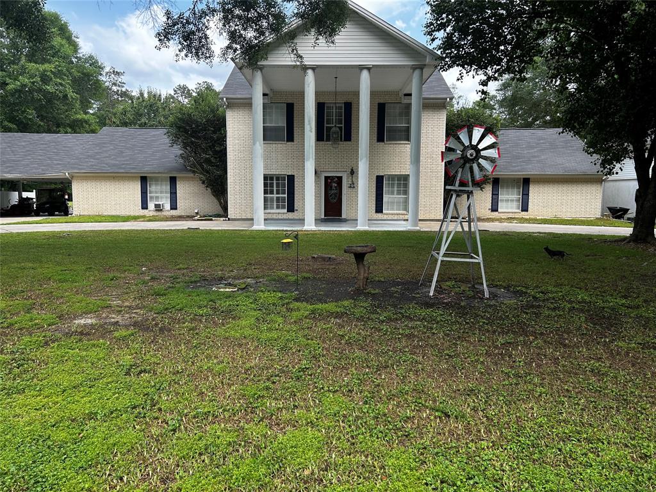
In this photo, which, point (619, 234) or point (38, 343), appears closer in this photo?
point (38, 343)

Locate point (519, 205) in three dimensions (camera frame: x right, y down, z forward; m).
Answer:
(9.42, -2.00, 21.11)

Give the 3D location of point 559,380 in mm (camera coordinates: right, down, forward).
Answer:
(1755, 1017, 3260)

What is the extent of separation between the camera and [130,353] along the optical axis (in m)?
3.66

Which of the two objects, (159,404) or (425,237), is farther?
(425,237)

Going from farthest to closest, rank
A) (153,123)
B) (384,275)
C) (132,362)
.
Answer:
(153,123)
(384,275)
(132,362)

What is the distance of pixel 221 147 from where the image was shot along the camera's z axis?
1953cm

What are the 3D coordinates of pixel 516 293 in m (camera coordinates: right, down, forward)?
(2.61, 0.66, 5.97)

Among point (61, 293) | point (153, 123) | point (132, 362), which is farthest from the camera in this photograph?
point (153, 123)

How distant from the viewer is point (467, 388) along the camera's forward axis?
3107 mm

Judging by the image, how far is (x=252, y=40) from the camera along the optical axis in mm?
9047

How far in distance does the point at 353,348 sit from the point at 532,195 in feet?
65.5

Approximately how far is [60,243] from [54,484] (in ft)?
33.9

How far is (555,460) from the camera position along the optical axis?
2.29 meters

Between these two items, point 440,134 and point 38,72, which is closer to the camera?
point 440,134

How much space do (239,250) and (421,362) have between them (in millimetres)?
7015

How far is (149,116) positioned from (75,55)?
8922 millimetres

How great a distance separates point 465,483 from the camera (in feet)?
6.91

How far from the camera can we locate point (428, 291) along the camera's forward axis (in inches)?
237

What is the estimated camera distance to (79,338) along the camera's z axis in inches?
159

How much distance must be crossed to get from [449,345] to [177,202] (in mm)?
19543

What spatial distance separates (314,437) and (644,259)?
9602 mm

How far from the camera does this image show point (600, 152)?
12703 millimetres
